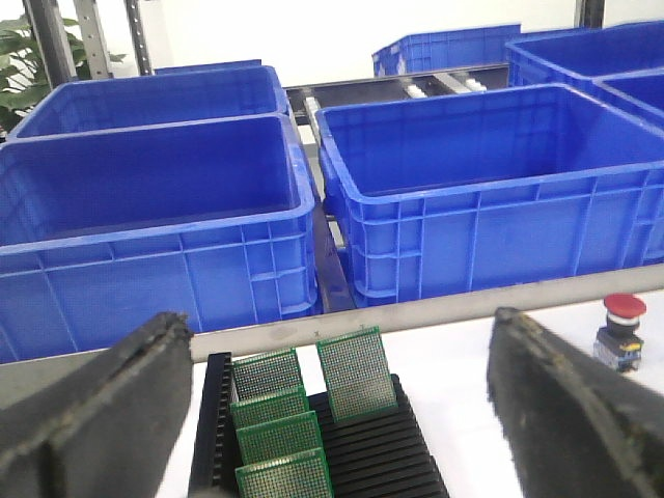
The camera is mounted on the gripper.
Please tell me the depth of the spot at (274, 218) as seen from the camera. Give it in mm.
about 528 mm
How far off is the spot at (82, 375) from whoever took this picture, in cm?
about 8.0 cm
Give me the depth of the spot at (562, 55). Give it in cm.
about 114.5 cm
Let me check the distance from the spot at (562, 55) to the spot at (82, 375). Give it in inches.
about 49.8 in
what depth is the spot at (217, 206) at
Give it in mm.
about 849 mm
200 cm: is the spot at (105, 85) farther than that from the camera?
nope
